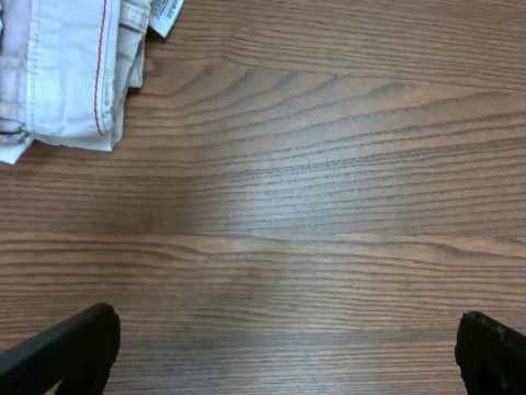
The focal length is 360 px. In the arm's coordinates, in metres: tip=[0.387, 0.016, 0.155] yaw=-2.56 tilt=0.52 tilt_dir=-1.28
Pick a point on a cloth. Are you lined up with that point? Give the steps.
Cloth: at (66, 64)
Going straight down, the gripper lands at: (251, 254)
Error right in the picture ~ -0.095 m
Error up in the picture ~ 0.100 m
Picture right, in the arm's axes = (cos(yaw), sin(yaw)) = (cos(-2.56), sin(-2.56)) = (-0.836, -0.549)
Picture up, in the arm's axes = (-sin(yaw), cos(yaw)) = (0.549, -0.836)
Move = error right * picture right + error up * picture up = -0.095 * (-0.836, -0.549) + 0.100 * (0.549, -0.836) = (0.134, -0.031) m
Target = tip + move = (0.387, 0.016) + (0.134, -0.031) = (0.521, -0.015) m
Length of the move = sqrt(0.134**2 + (-0.031)**2) = 0.138 m
Lined up (within 0.02 m)? 0.138 >= 0.02, so no
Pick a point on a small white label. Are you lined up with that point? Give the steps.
Small white label: at (163, 18)
Going straight down, the gripper lands at: (251, 254)
Error right in the picture ~ -0.062 m
Error up in the picture ~ 0.158 m
Picture right, in the arm's axes = (cos(yaw), sin(yaw)) = (cos(-2.56), sin(-2.56)) = (-0.836, -0.549)
Picture up, in the arm's axes = (-sin(yaw), cos(yaw)) = (0.549, -0.836)
Move = error right * picture right + error up * picture up = -0.062 * (-0.836, -0.549) + 0.158 * (0.549, -0.836) = (0.139, -0.098) m
Target = tip + move = (0.387, 0.016) + (0.139, -0.098) = (0.526, -0.082) m
Length of the move = sqrt(0.139**2 + (-0.098)**2) = 0.170 m
Lined up (within 0.02 m)? 0.170 >= 0.02, so no
